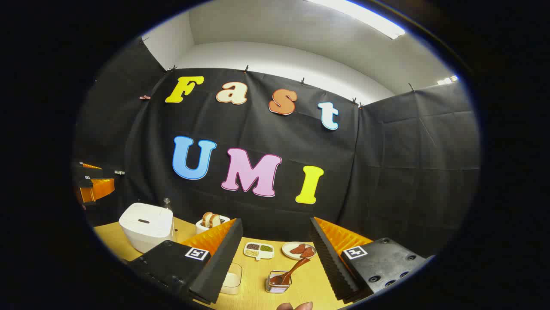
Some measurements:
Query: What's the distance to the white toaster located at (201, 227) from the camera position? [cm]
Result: Around 49.4 cm.
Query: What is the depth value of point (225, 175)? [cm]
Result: Close to 86.2 cm.
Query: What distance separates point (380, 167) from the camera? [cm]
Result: 79.7 cm or so.
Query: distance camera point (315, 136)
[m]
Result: 1.017 m.
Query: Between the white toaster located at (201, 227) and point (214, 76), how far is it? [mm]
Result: approx 1200 mm
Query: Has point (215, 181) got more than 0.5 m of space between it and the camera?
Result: yes
